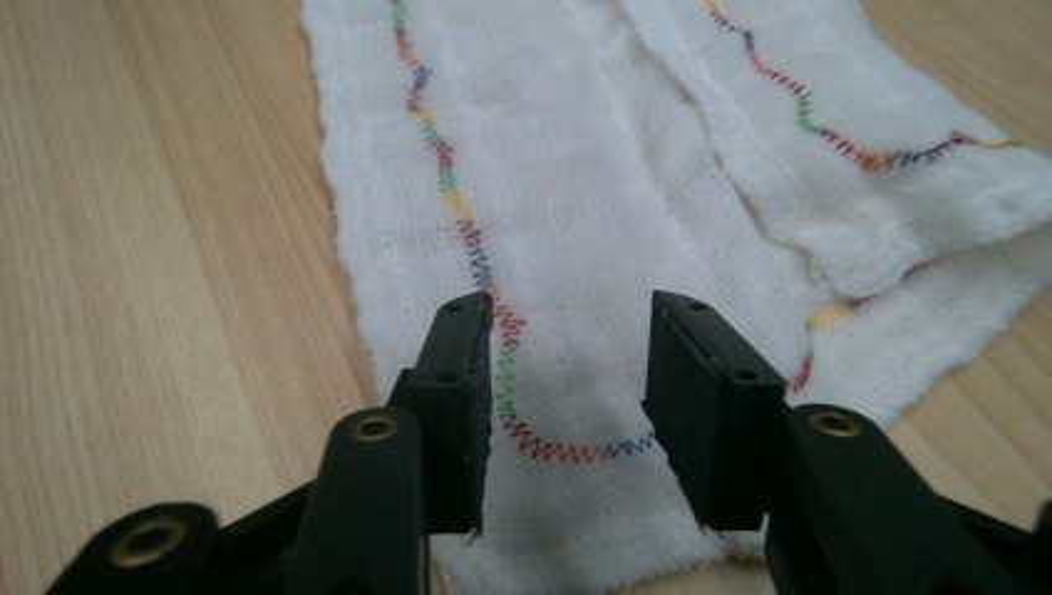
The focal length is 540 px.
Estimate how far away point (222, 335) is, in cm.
12.8
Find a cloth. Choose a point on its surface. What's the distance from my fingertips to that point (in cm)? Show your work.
Where the fingertips would meet: pixel (567, 328), depth ≈ 11.2 cm
Cloth: pixel (564, 154), depth ≈ 16.2 cm
Forward = object depth - fingertip depth = 16.2 - 11.2 = 5.0 cm
Right of the fingertips ≈ 0.3 cm
Down from the fingertips ≈ -4.9 cm
Total distance = sqrt(forward^2 + right^2 + down^2) = sqrt(5.0^2 + 0.3^2 + (-4.9)^2) = 7.0 cm
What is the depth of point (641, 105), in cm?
17.3
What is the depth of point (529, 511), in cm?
11.6
